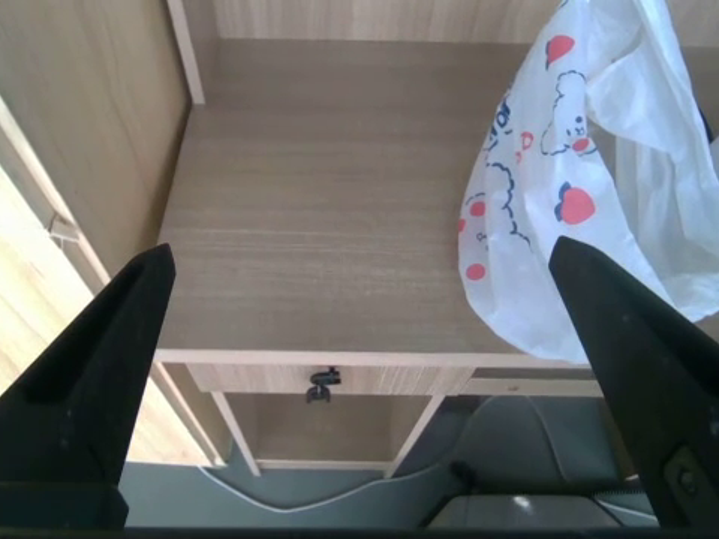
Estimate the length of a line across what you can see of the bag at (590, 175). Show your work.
Real span: about 23.8 cm
Edge pixels: (459, 224), (706, 133)
Span in the image = sqrt((706 - 459)^2 + (224 - 133)^2) = 263 px
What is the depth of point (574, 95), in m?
0.369
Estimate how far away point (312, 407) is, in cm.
101.4
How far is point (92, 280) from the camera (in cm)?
43.6
